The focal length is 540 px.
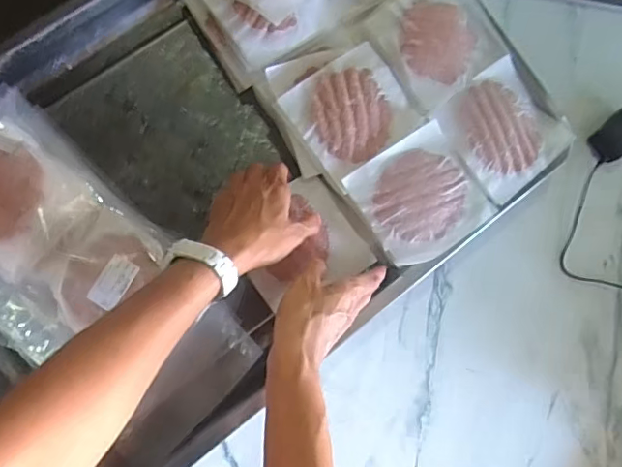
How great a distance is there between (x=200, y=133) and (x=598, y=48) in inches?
17.46

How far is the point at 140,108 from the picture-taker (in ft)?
1.69

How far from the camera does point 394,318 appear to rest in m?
0.54

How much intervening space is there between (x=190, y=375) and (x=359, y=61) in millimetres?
332

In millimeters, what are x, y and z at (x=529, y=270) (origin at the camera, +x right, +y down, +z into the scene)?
(227, 39, 575)

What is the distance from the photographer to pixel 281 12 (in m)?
0.50

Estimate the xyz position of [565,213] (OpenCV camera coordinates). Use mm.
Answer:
(269, -21, 586)

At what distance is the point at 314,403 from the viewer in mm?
356

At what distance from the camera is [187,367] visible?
0.48m

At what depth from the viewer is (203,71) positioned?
0.53 metres

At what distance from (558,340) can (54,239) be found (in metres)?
0.50

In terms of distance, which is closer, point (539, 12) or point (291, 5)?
point (291, 5)

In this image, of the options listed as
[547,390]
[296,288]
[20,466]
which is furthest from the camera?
[547,390]

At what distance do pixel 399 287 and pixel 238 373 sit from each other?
0.552ft

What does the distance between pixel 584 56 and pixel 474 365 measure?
356 millimetres

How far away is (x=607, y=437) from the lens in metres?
0.57

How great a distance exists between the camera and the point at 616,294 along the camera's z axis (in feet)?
1.93

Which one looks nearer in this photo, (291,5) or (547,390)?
(291,5)

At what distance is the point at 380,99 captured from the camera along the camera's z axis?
0.51m

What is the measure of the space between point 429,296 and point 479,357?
8.0cm

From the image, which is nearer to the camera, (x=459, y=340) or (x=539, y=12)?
(x=459, y=340)

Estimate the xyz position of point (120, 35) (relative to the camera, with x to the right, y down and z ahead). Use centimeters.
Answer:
(-18.5, -19.2, 51.4)

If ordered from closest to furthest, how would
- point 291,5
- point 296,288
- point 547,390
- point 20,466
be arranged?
point 20,466
point 296,288
point 291,5
point 547,390
